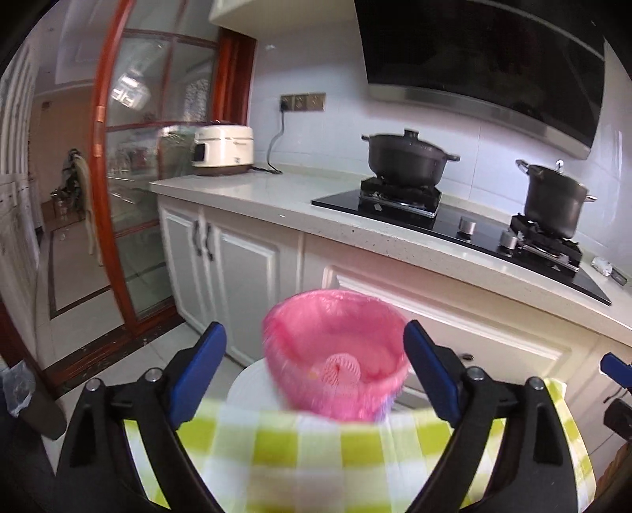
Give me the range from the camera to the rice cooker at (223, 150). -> The depth is 89.1 centimeters.
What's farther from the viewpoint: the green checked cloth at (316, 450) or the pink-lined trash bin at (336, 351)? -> The pink-lined trash bin, by depth.
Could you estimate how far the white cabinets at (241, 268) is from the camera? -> Close to 68.8 centimeters.
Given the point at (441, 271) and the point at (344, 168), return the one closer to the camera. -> Should be the point at (441, 271).
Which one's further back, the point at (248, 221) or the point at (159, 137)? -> The point at (159, 137) is the farther one.
